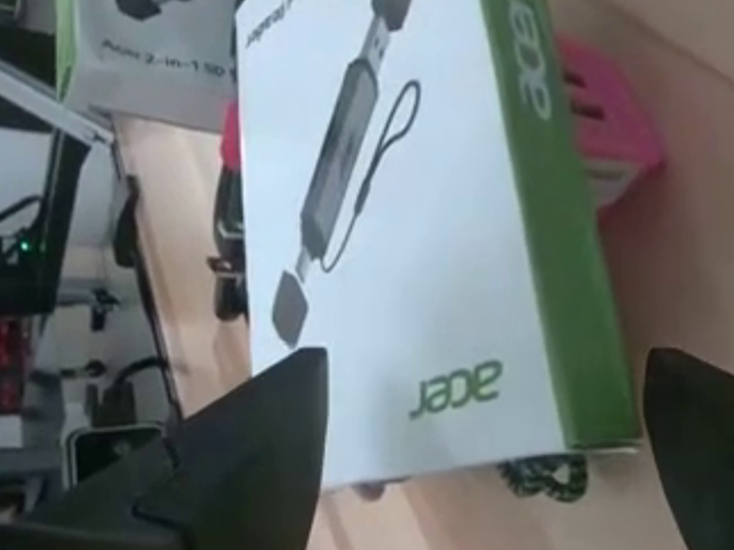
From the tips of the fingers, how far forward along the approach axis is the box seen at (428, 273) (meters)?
About 0.009 m
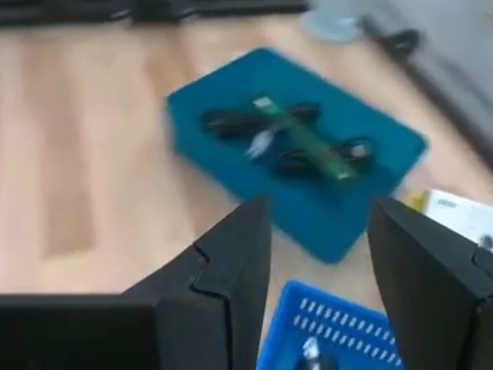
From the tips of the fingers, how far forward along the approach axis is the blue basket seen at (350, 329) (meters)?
About 0.176 m
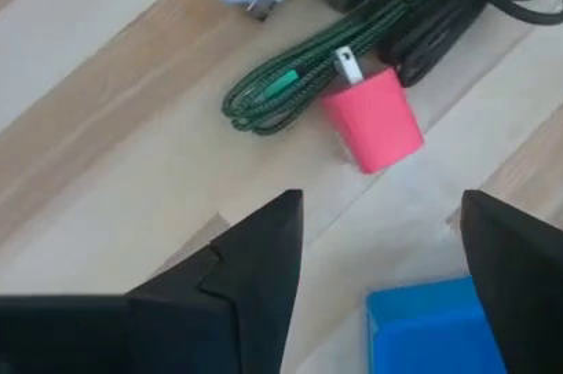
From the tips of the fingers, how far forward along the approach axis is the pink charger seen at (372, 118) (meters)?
About 0.086 m
